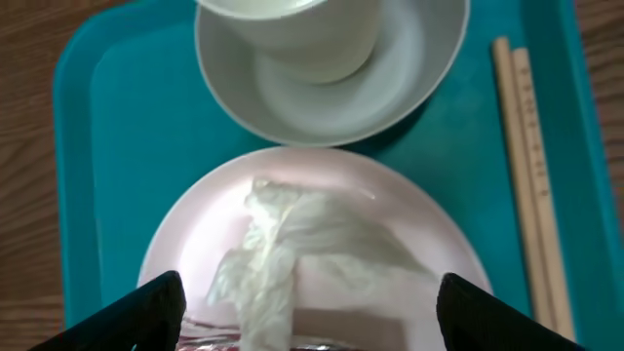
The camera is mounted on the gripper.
real distance the spot at (311, 37) to the spot at (361, 289) = 12.6 cm
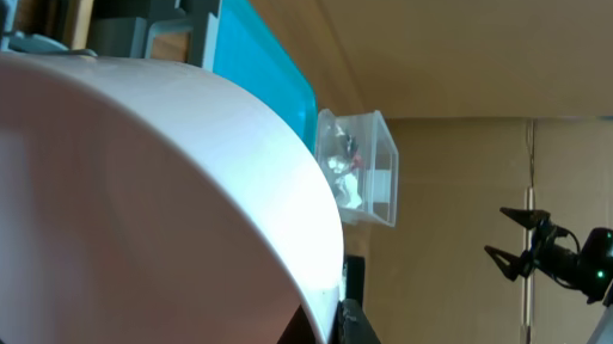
real distance the spot at (359, 280) to the spot at (601, 169) = 73.9 cm
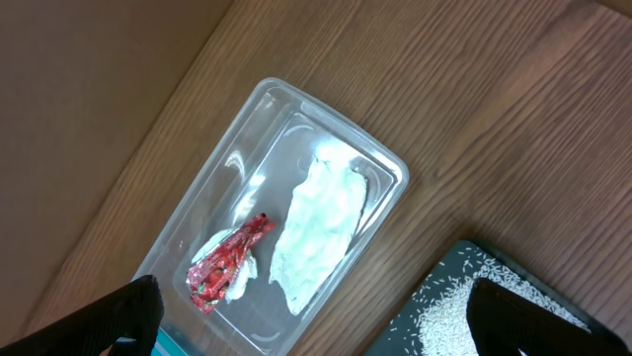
real distance the spot at (477, 164) to the spot at (193, 184) = 32.7 cm
